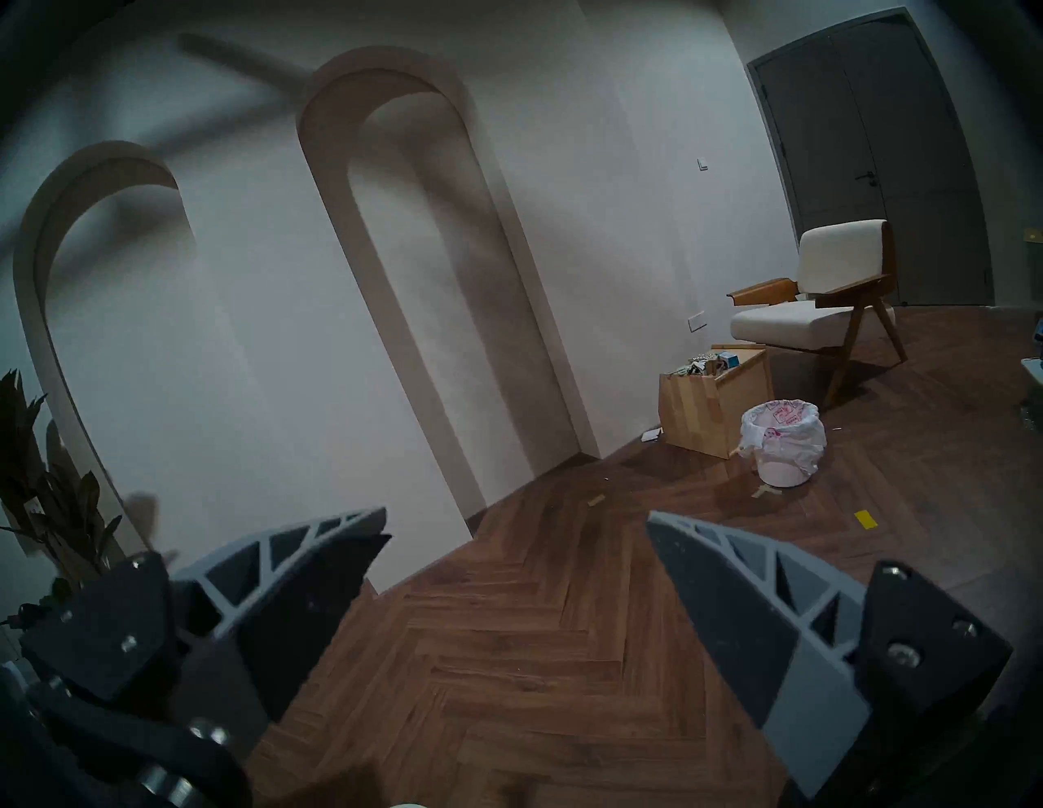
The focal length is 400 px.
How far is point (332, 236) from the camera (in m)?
1.47
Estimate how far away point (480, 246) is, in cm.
192.0
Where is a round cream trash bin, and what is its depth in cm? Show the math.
Location: (784, 433)
Edges: (739, 443), (826, 443)
Apparent size = 826 - 739 = 87 px
Actual size ≈ 30.5 cm
Distance = focal length · actual size / apparent size = 400 · 30.5 / 87 = 140.2 cm
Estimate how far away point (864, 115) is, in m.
2.10
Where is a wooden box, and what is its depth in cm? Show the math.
Location: (700, 408)
Edges: (658, 402), (772, 399)
Apparent size = √((772 - 658)² + (402 - 399)²) = 114 px
Actual size ≈ 51.3 cm
Distance = focal length · actual size / apparent size = 400 · 51.3 / 114 = 180.0 cm
